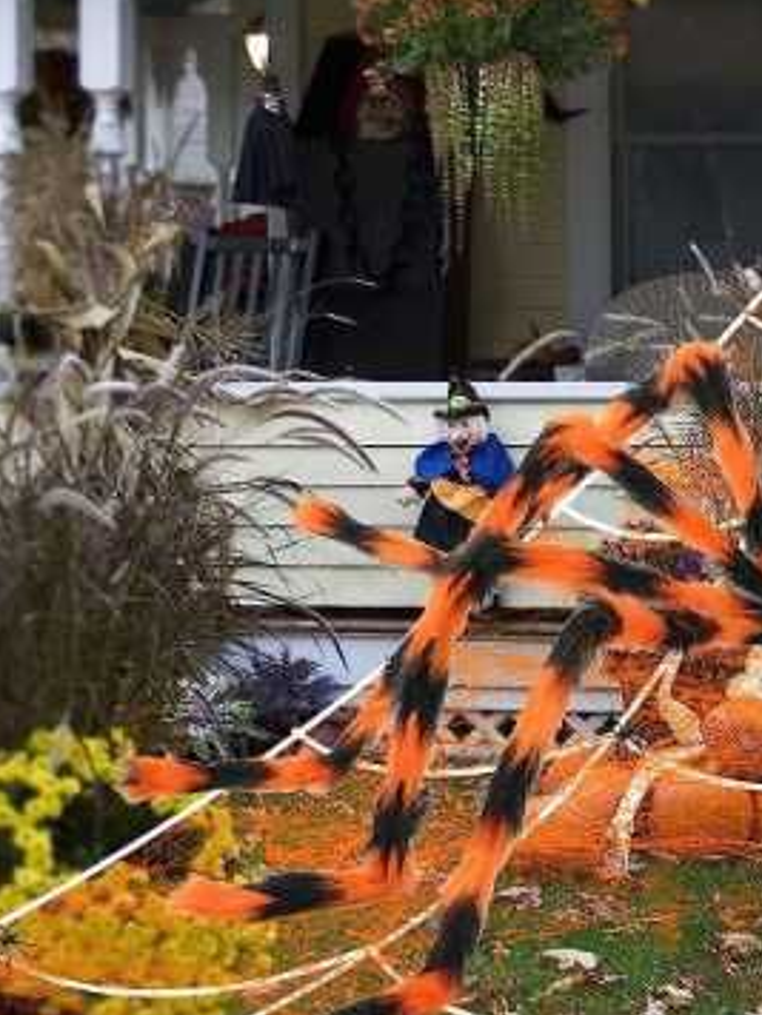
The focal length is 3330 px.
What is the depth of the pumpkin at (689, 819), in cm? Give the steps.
Edge pixels: (638, 821), (756, 820)
Real span: about 33.8 cm
Apparent span = sqrt((756 - 638)^2 + (821 - 820)^2) = 118 px
Depth = focal length * real span / apparent span = 3330 * 33.8 / 118 = 953.8 cm
